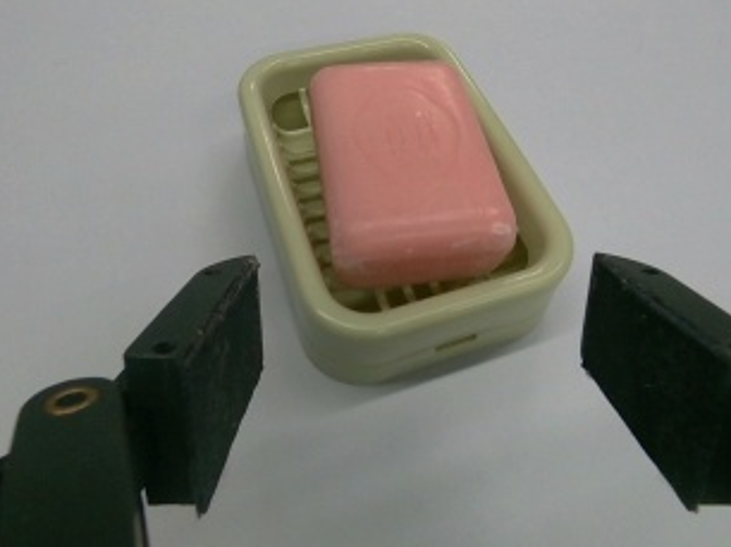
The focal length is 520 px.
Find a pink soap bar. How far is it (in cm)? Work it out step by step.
Pixel: (419, 206)
Endpoints: (323, 182), (494, 157)
Apparent size = √((494 - 323)² + (182 - 157)²) = 173 px
Actual size ≈ 5.1 cm
Distance = focal length · actual size / apparent size = 520 · 5.1 / 173 = 15.3 cm
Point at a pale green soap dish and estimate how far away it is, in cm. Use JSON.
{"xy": [381, 333], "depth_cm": 13.7}
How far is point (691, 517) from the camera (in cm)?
14.4
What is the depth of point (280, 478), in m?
0.145
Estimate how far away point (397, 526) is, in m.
0.140
